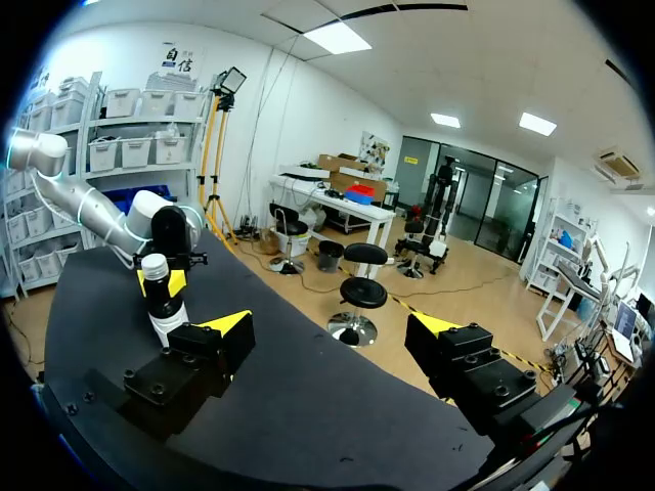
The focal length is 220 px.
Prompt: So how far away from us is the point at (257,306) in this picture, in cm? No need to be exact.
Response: Depth: 47 centimetres.

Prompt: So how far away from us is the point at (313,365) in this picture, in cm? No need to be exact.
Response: Depth: 35 centimetres.

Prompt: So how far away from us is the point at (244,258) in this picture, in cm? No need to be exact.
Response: Depth: 206 centimetres.

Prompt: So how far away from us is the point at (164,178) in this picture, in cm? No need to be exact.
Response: Depth: 159 centimetres.

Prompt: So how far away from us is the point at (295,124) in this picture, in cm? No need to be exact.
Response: Depth: 244 centimetres.

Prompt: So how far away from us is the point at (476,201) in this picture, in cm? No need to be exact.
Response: Depth: 374 centimetres.

